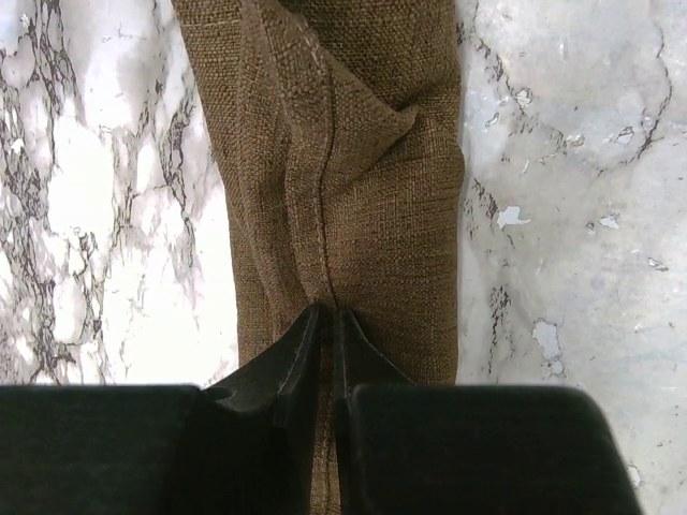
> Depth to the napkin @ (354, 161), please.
The camera is 12.5 centimeters from the napkin @ (354, 161).
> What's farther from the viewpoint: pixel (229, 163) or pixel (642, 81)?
Pixel (229, 163) is the farther one.
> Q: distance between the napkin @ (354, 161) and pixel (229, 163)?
About 5.0 centimeters.
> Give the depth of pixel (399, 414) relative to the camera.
Depth: 3.2 centimeters.
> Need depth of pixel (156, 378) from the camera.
Estimated at 20.2 centimeters.
